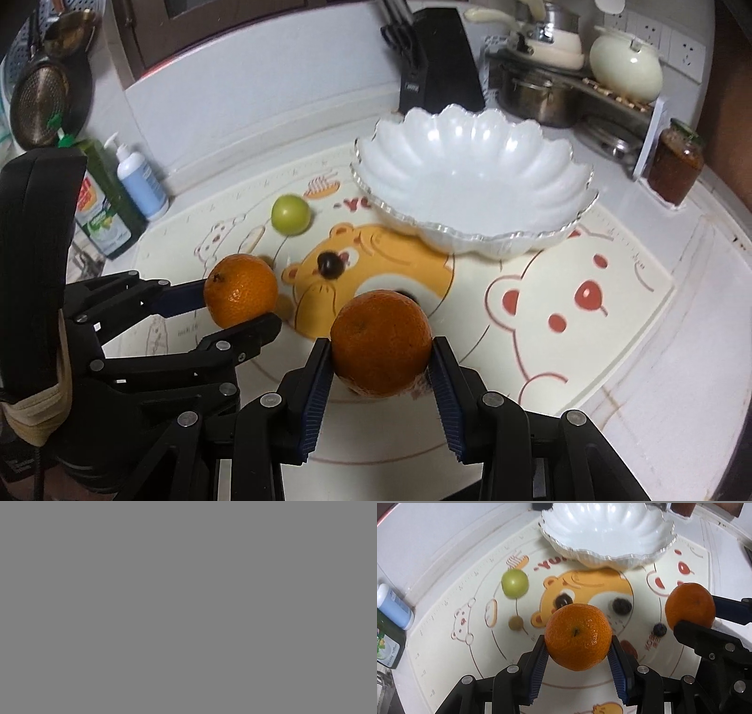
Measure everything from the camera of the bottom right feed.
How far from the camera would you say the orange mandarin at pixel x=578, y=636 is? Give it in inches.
4
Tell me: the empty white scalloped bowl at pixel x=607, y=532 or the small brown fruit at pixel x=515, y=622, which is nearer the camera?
small brown fruit
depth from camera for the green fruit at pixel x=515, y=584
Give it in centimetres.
24
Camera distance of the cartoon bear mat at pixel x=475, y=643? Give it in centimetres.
22
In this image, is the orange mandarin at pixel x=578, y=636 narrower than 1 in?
No.
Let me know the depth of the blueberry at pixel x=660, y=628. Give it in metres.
0.21
